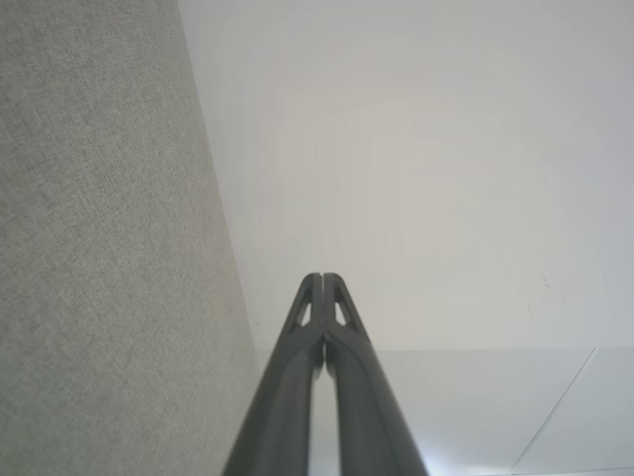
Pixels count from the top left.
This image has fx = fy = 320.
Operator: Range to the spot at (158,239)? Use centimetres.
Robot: approximately 26.3 centimetres
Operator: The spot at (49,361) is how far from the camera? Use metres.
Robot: approximately 0.154 metres
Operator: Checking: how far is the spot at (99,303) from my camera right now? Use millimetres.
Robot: approximately 189 millimetres
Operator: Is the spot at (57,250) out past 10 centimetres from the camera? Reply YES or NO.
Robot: YES
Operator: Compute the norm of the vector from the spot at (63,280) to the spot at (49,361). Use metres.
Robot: approximately 0.040 metres
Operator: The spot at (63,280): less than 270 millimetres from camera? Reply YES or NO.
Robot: YES
